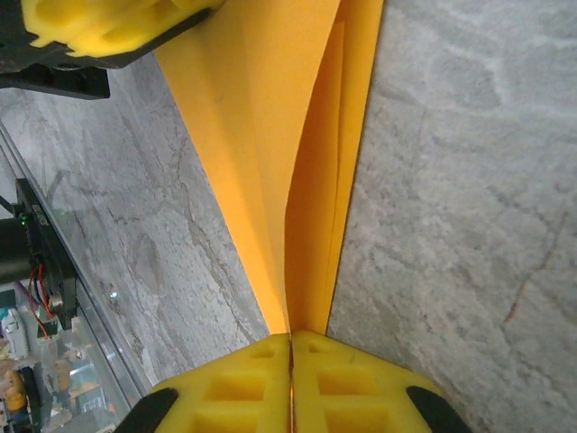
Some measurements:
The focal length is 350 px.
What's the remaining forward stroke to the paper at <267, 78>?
Around 2.3cm forward.

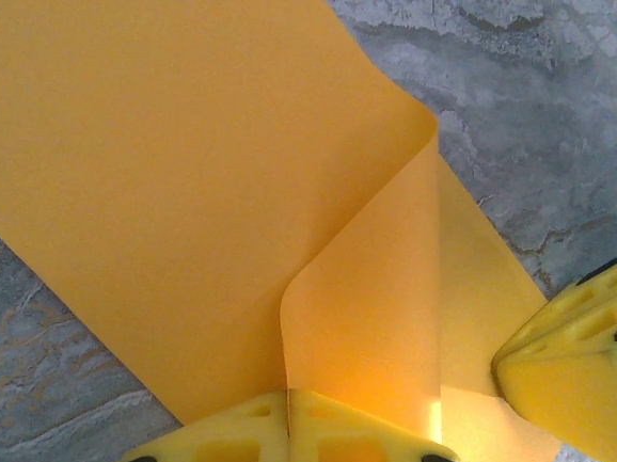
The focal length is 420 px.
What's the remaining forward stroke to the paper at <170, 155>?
Around 2.4cm forward.

